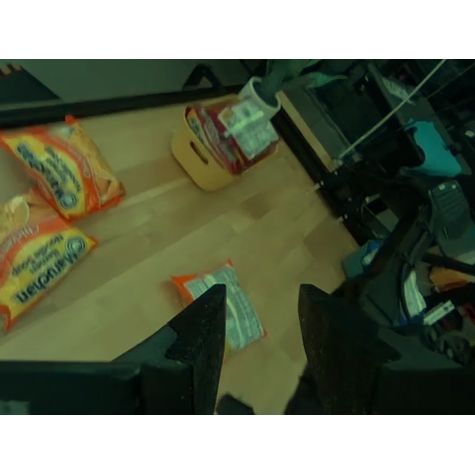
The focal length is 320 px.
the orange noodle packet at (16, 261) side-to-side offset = left 0.235 meters
